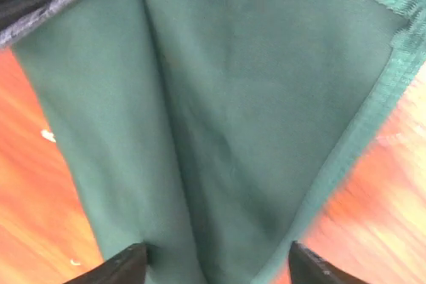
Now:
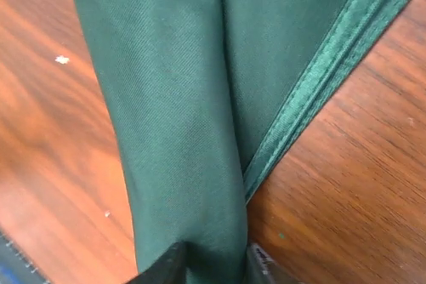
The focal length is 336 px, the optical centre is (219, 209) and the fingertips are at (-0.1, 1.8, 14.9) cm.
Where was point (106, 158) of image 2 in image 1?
[85, 220]
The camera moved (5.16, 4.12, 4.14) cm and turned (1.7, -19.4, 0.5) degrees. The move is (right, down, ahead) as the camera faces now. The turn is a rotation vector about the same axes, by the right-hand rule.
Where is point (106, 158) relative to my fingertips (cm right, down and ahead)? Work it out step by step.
Match in image 1: (85, 220)
Lens distortion: small
With the camera's turn undone = (85, 220) rotated by (-1.7, 19.4, -0.5) degrees = (205, 230)
Parallax in x = 205 - 106 = 99 px
Pixels from centre = 205 - 219 = -14 px
Depth = (focal length * move right - pixels from centre * move ahead) / parallax = (336 * 5.16 - (-14) * 4.14) / 99 = (1733.76 - (-57.96)) / 99 = 1791.72 / 99 = 18.1 cm
Right of the camera = (x - centre x) * depth / focal length = (106 - 219) * 18.1 / 336 = -6.1 cm
Down from the camera = (y - centre y) * depth / focal length = (158 - 209) * 18.1 / 336 = -2.7 cm
From the fingertips = (right, down, depth) - fingertips = (-6.1, -2.7, 18.1) - (-0.1, 1.8, 14.9) = (-6.0, -4.5, 3.2) cm
If I closed now, would that point be between the fingertips? no
